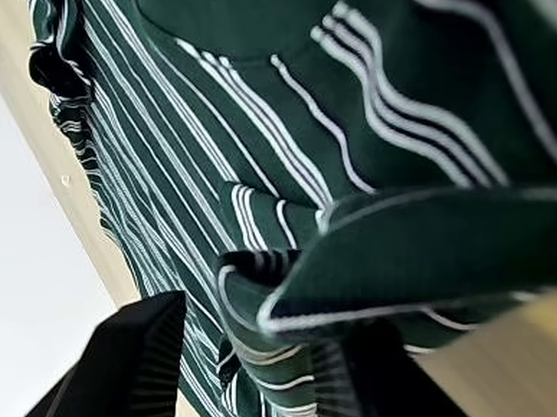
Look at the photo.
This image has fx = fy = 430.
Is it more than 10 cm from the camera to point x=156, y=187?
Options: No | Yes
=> Yes
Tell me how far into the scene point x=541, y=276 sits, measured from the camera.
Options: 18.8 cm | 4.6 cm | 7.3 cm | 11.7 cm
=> 7.3 cm
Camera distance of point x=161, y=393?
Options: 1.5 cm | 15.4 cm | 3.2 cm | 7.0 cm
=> 7.0 cm
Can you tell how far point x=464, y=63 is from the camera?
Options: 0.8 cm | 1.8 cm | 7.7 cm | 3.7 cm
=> 7.7 cm
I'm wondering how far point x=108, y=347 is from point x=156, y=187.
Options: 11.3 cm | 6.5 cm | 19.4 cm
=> 19.4 cm
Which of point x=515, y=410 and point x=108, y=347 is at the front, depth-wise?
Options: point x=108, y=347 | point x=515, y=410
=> point x=108, y=347
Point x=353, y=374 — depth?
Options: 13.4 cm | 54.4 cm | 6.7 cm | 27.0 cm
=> 6.7 cm
